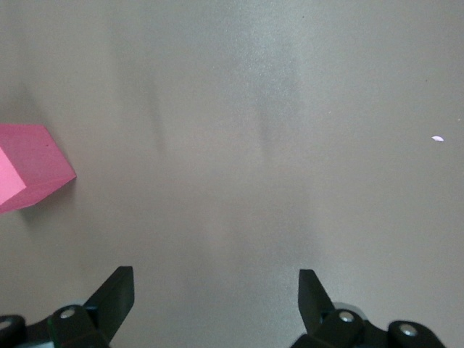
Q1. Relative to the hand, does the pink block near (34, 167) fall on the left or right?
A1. left

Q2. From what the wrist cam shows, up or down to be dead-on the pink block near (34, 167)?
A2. up

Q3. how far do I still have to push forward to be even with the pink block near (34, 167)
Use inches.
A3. 3.1 inches

